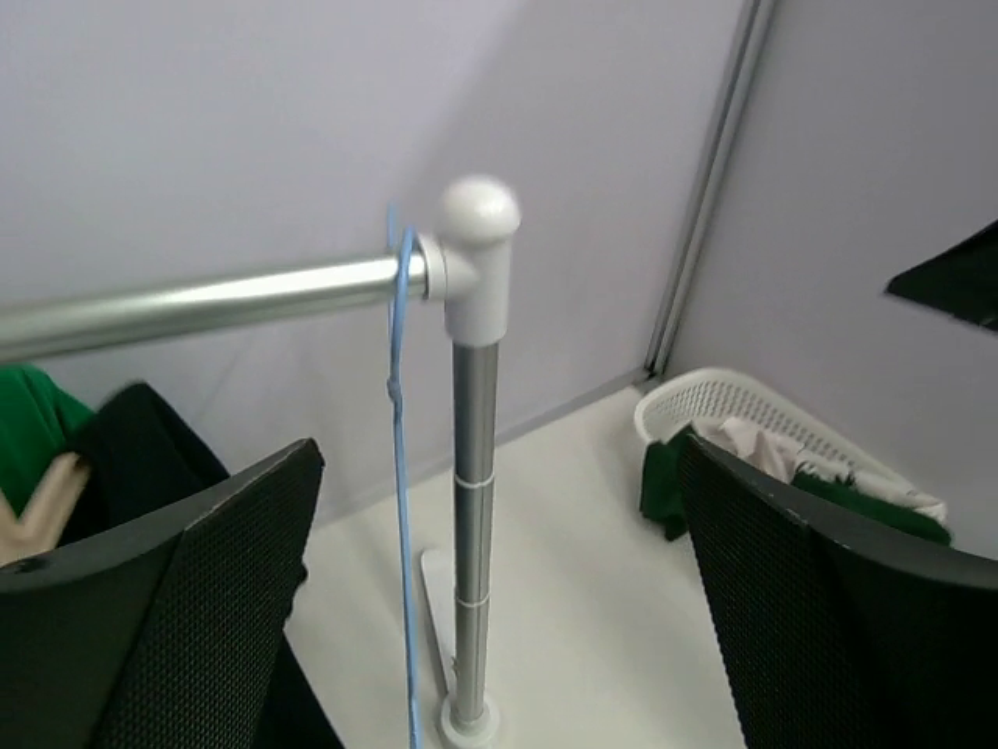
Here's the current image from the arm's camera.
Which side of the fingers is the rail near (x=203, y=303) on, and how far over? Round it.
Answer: 9 centimeters left
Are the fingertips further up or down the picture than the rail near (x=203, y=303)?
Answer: down
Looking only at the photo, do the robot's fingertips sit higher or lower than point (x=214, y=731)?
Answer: higher
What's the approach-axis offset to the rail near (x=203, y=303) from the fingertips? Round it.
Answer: 6 centimeters
